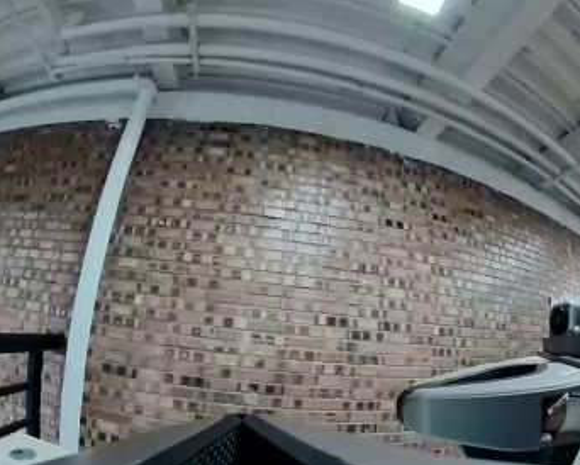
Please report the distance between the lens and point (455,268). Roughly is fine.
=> Around 1.6 meters.
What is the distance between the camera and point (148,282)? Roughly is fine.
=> 1.1 meters from the camera.
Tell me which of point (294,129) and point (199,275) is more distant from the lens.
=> Looks like point (294,129).
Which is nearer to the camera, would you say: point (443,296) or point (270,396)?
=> point (270,396)
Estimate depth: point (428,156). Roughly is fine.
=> Estimated at 1.9 meters.
